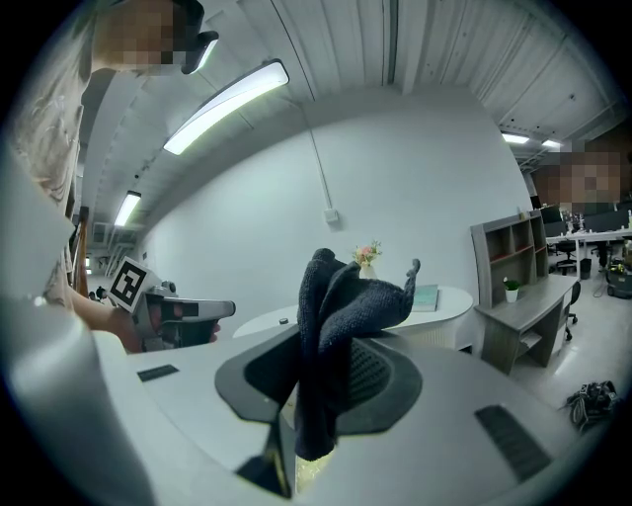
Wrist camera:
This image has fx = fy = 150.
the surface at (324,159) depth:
40.7 inches.
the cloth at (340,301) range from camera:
3.9 inches.
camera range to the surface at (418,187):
34.4 inches.
